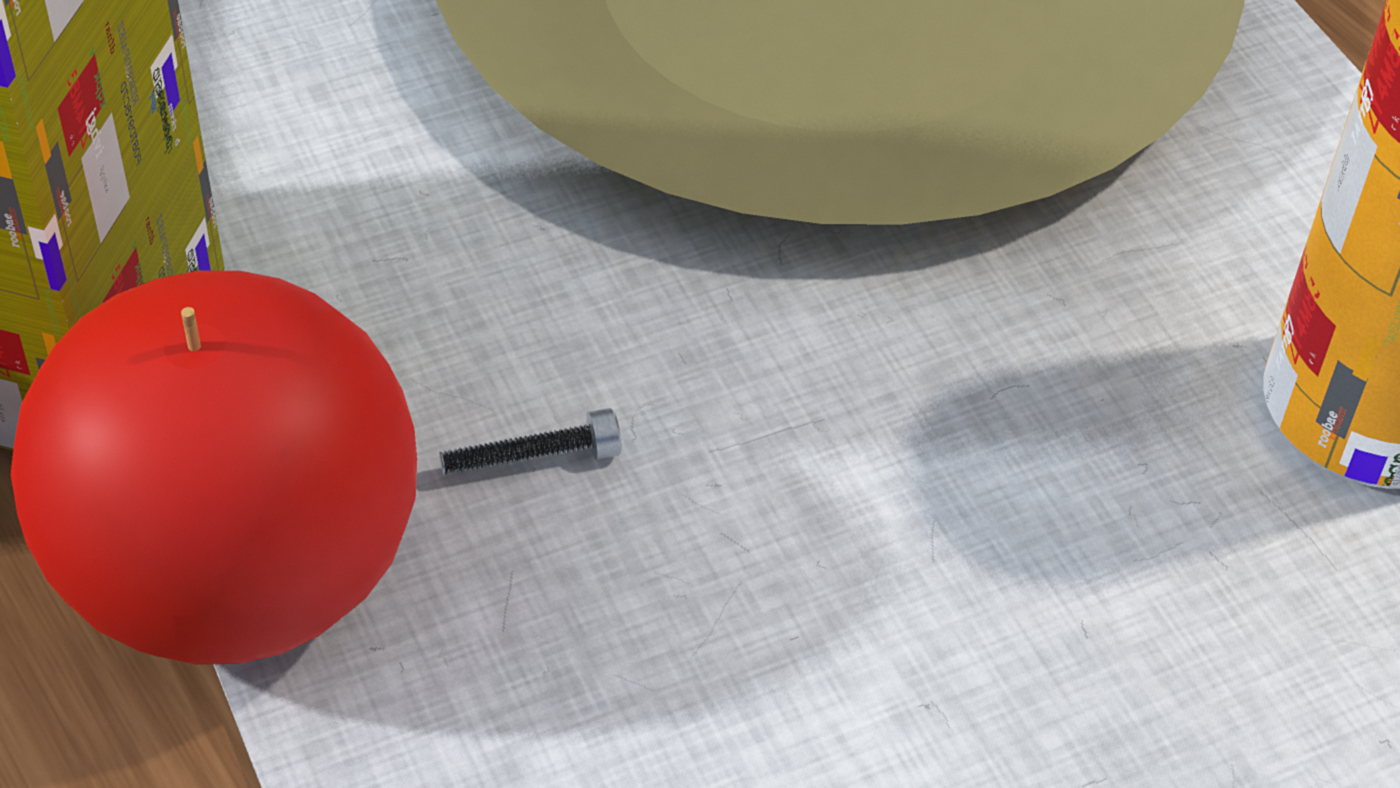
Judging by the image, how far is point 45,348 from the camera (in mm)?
517

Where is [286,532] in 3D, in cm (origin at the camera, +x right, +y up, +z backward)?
(-8.1, -2.7, -47.0)

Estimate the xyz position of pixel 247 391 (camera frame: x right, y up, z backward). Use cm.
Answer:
(-8.9, 0.0, -47.0)

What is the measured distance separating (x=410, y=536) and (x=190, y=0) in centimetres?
19.4

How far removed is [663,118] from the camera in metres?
0.616

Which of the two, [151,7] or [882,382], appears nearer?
[151,7]

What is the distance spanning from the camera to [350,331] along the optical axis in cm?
49.6

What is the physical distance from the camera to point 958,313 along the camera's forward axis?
590mm

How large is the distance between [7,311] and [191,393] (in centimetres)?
6.7

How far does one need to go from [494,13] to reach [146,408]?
20.3 centimetres

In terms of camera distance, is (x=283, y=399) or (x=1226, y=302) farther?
(x=1226, y=302)

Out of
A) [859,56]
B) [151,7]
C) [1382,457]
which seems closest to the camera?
[151,7]

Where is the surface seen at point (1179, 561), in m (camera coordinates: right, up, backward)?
(0.109, -0.038, -0.544)

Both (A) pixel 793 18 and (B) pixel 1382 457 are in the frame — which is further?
(A) pixel 793 18

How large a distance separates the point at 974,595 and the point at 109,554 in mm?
190

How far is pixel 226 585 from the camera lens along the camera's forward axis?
470mm

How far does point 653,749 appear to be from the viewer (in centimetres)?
50.7

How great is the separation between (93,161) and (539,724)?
15.1 cm

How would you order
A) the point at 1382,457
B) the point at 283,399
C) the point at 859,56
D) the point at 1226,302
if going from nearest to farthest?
the point at 283,399, the point at 1382,457, the point at 1226,302, the point at 859,56

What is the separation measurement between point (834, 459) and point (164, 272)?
0.528ft

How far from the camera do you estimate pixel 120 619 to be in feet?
1.570

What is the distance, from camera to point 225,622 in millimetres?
476

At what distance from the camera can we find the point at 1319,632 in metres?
0.532
